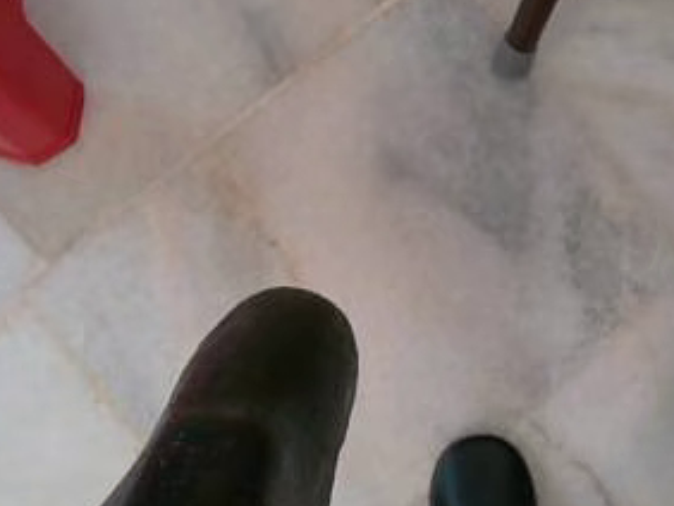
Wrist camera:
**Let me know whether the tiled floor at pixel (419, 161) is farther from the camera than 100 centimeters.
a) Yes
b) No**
b) No

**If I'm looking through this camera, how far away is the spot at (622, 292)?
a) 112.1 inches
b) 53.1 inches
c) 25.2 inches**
c) 25.2 inches

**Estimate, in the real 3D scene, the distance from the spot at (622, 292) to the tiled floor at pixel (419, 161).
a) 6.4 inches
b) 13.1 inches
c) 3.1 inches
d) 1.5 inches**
a) 6.4 inches

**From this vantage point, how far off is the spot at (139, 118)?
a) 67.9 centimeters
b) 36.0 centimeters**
a) 67.9 centimeters

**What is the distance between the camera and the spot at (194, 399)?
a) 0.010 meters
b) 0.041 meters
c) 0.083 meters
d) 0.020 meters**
c) 0.083 meters

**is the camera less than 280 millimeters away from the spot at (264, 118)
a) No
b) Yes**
a) No

